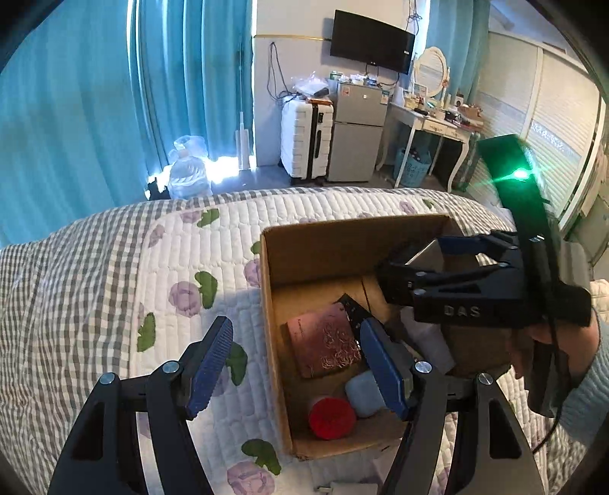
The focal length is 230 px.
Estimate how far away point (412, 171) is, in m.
1.69
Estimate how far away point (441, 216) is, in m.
0.23
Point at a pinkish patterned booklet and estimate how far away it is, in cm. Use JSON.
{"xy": [323, 342], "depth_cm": 23.3}
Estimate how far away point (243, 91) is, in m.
1.45
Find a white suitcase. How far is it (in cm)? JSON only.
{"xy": [304, 141], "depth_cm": 142.8}
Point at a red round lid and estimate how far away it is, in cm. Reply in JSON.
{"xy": [331, 417], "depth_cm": 14.6}
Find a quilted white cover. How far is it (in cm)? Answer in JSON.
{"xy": [182, 259], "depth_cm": 28.7}
